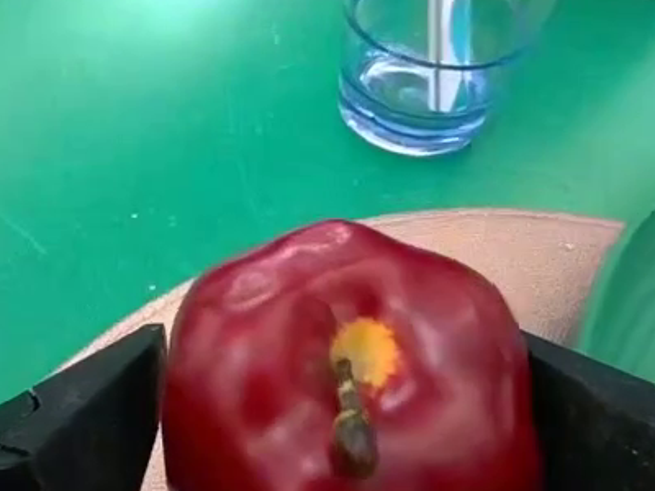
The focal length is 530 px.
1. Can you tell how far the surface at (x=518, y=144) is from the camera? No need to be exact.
about 226 millimetres
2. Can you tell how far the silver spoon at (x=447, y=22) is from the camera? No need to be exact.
about 175 millimetres
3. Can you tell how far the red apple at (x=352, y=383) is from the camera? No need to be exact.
about 76 millimetres
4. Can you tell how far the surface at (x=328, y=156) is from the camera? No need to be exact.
about 213 millimetres
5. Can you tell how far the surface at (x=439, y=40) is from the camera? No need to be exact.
about 180 millimetres
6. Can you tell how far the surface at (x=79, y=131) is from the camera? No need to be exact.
about 209 millimetres
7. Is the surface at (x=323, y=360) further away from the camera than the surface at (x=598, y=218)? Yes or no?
no
